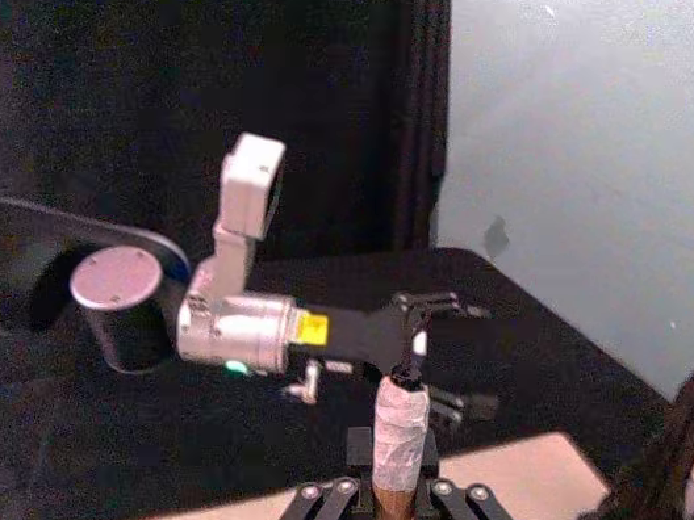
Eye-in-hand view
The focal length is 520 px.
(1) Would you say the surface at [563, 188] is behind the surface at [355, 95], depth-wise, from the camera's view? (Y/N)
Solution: N
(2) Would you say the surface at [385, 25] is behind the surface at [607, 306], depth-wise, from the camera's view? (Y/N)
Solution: Y
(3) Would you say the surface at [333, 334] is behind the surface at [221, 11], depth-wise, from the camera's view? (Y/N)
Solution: N
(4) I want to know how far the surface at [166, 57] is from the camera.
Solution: 0.785 meters
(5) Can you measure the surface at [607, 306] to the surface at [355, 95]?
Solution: 0.541 meters
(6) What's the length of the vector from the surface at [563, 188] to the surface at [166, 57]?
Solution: 0.598 meters
